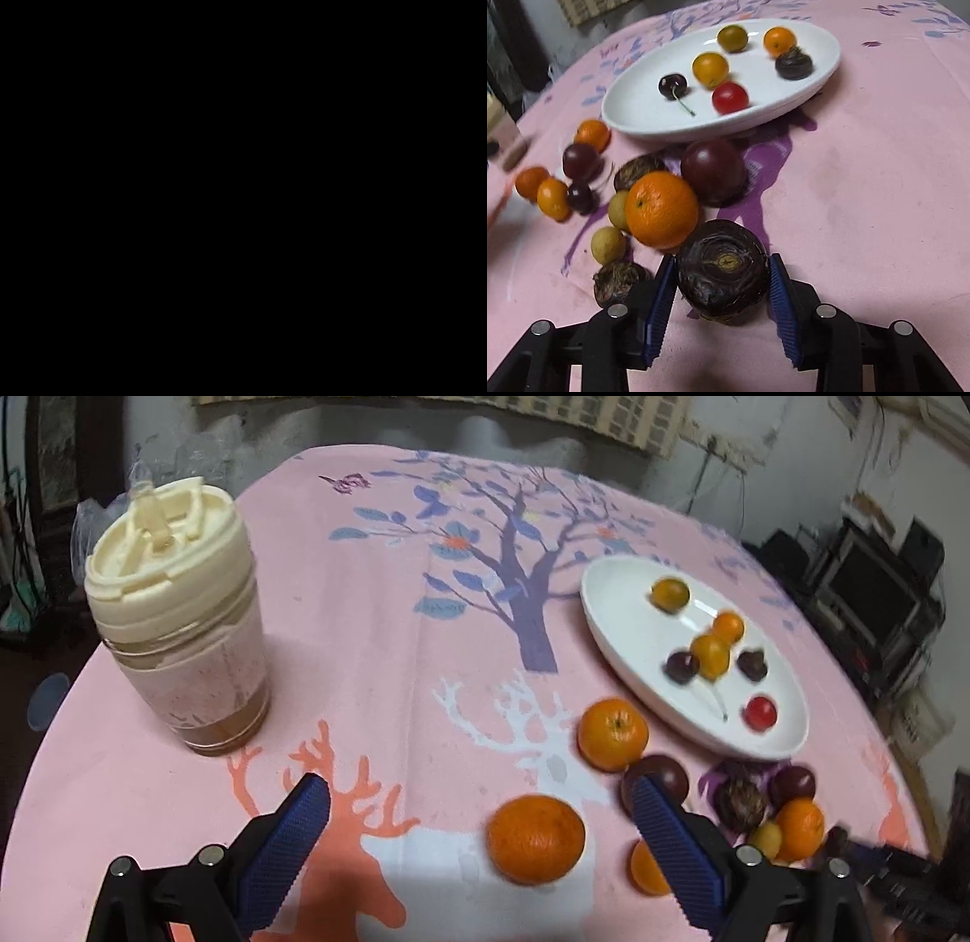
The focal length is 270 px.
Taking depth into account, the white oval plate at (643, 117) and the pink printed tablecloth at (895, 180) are 9.1 in apart.
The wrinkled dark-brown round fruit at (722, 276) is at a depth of 4.1 in.
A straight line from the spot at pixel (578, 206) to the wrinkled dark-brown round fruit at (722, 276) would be 6.0 in long.
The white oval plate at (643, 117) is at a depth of 10.1 in.
